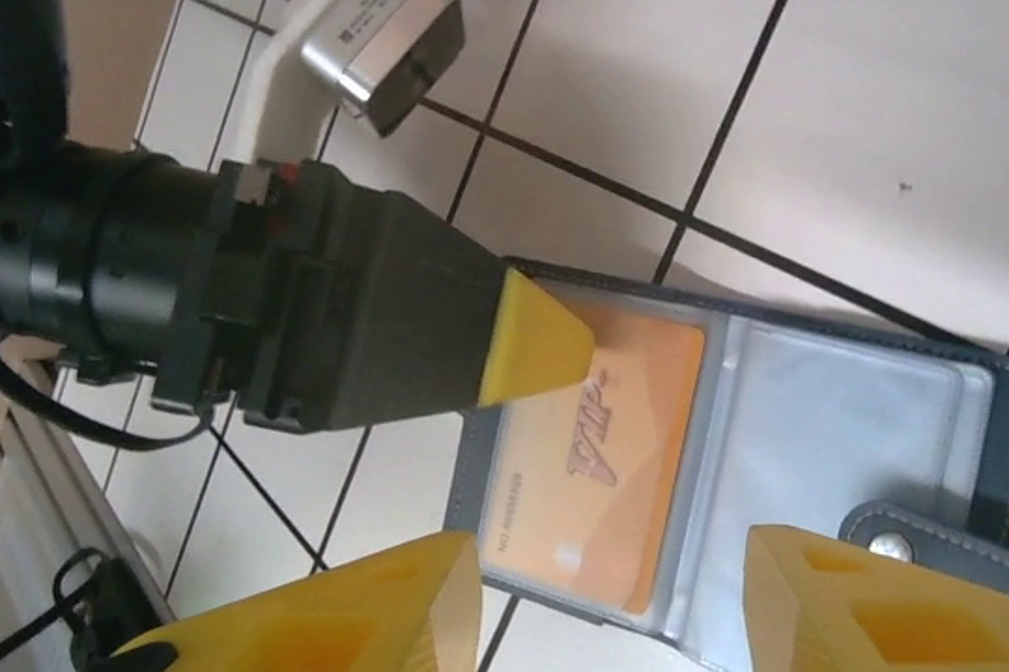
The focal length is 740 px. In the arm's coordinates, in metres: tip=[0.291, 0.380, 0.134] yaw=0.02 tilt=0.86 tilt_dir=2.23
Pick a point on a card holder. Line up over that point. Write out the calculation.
Card holder: pixel (841, 437)
Where the gripper would land: (861, 502)
Offset right in the image ≈ -0.006 m
Offset up in the image ≈ 0.015 m
Image right, in the arm's axes = (cos(yaw), sin(yaw)) = (cos(0.02), sin(0.02)) = (1.000, 0.020)
Image up, in the arm's axes = (-sin(yaw), cos(yaw)) = (-0.020, 1.000)
Move = offset right × image right + offset up × image up = -0.006 × (1.000, 0.020) + 0.015 × (-0.020, 1.000) = (-0.006, 0.015) m
Goal = tip + move = (0.291, 0.380) + (-0.006, 0.015) = (0.285, 0.395) m
Distance to move = √((-0.006)² + 0.015²) = 0.016 m
Already lined up (within 0.02 m)? 0.016 < 0.02, so yes
